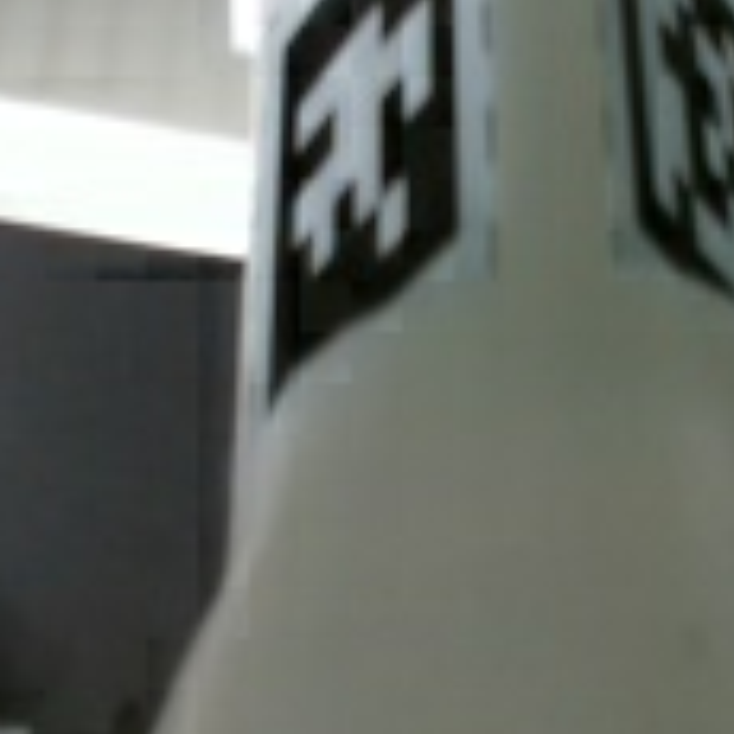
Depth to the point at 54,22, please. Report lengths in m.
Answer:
0.185
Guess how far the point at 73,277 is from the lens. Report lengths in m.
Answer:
0.257
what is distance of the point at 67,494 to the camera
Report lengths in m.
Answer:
0.312
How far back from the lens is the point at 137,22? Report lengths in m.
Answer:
0.187
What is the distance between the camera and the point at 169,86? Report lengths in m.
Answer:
0.183
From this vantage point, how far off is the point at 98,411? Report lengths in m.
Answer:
0.287
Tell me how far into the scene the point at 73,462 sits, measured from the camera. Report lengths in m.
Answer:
0.302
